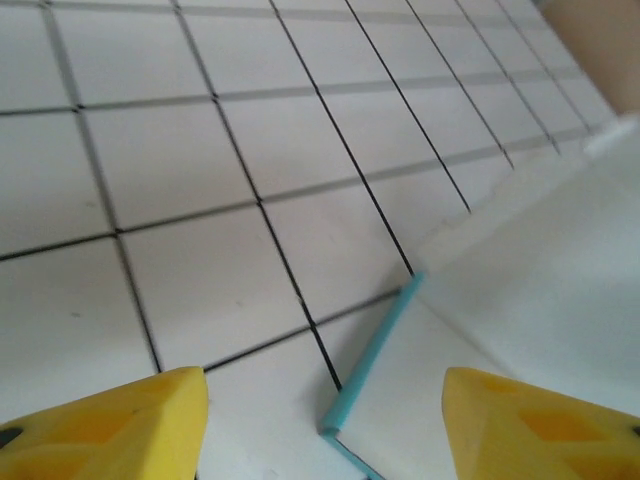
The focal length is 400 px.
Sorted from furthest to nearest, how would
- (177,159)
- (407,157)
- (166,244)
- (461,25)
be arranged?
(461,25) > (407,157) > (177,159) > (166,244)

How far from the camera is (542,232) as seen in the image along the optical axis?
0.233 metres

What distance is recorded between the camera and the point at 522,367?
312 mm

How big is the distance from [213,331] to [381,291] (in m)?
0.129

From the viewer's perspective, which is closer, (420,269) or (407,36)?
(420,269)

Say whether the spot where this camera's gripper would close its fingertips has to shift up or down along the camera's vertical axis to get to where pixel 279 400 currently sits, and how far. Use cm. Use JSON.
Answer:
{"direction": "down", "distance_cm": 6.3}

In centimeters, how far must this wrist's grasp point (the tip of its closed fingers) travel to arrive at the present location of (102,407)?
4.7

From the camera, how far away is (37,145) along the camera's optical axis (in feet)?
0.832

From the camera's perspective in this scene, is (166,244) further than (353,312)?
No

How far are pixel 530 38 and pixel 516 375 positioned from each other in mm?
522

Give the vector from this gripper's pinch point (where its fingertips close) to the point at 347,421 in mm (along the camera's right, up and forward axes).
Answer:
(17, -81, 160)

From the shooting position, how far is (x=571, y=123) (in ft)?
1.733

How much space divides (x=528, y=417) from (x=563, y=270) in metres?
0.203

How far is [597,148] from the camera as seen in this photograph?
19.0cm

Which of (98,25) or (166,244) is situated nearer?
(166,244)

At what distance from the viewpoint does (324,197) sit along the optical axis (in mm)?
322

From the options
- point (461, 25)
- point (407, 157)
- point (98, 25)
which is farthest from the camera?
point (461, 25)

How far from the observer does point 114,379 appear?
216 millimetres

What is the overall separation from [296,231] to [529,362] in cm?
20.8

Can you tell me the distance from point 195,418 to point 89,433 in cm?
2.2

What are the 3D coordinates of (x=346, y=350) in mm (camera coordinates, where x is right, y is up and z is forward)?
(20, -75, 273)

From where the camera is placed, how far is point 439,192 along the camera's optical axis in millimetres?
374

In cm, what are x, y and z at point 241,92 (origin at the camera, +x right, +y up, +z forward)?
(-6.5, 12.7, 33.6)

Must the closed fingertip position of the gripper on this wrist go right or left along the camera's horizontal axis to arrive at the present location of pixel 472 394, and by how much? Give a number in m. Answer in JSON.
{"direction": "right", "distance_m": 0.029}

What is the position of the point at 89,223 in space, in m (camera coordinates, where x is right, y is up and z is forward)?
(-0.143, 0.012, 0.246)

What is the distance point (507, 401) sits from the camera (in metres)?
0.072

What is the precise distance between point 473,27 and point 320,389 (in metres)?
0.528
